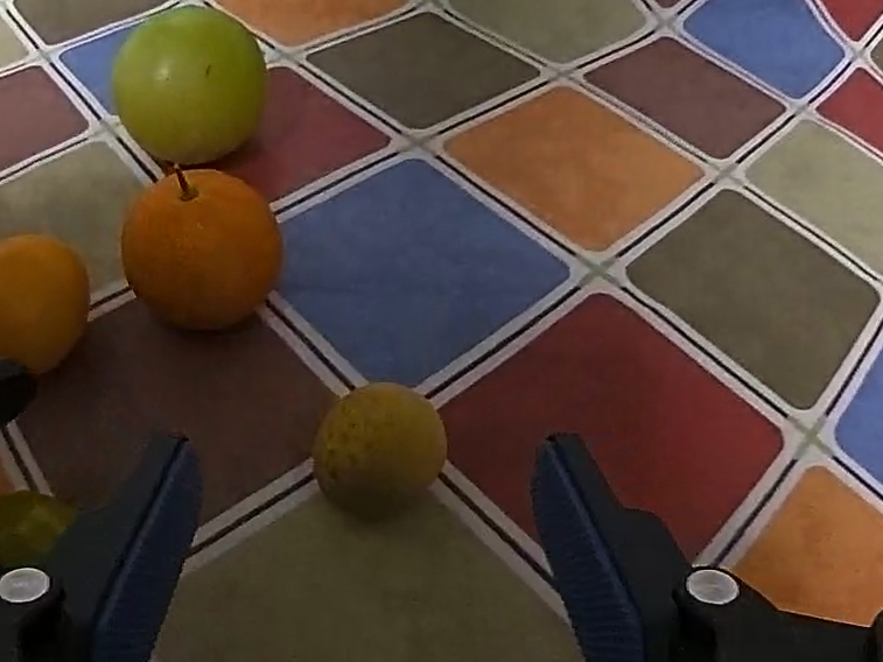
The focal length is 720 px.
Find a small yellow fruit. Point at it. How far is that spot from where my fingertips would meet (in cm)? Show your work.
Where the fingertips would meet: pixel (372, 448), depth ~ 12.9 cm
Small yellow fruit: pixel (379, 451), depth ~ 13.7 cm
Forward = object depth - fingertip depth = 13.7 - 12.9 = 0.8 cm
Right of the fingertips ~ 0.1 cm
Down from the fingertips ~ 0.3 cm
Distance = sqrt(forward**2 + right**2 + down**2) = sqrt(0.8**2 + 0.1**2 + 0.3**2) = 0.9 cm
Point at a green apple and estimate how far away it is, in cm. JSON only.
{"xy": [189, 83], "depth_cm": 20.3}
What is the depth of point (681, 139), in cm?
24.5
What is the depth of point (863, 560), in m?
0.13
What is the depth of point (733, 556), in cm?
13.7
